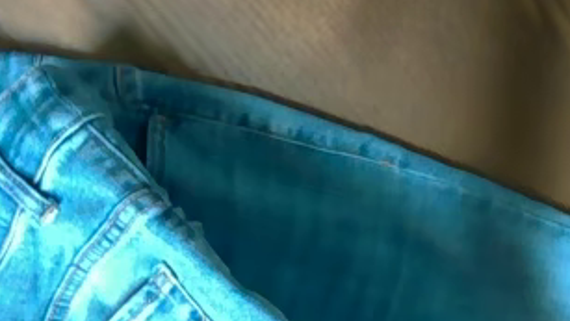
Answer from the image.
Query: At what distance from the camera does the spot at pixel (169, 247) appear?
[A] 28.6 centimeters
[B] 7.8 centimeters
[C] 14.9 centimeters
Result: [A] 28.6 centimeters
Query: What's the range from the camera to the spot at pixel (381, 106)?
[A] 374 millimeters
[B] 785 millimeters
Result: [A] 374 millimeters
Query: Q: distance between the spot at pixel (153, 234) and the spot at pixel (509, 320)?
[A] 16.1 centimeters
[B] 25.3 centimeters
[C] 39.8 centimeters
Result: [B] 25.3 centimeters
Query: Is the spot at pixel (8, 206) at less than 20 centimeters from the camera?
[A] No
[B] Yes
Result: [A] No
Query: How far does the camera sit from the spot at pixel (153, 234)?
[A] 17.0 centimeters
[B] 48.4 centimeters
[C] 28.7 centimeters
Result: [C] 28.7 centimeters
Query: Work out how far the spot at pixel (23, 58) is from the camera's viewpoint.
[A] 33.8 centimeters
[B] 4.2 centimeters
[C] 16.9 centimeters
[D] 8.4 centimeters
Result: [A] 33.8 centimeters
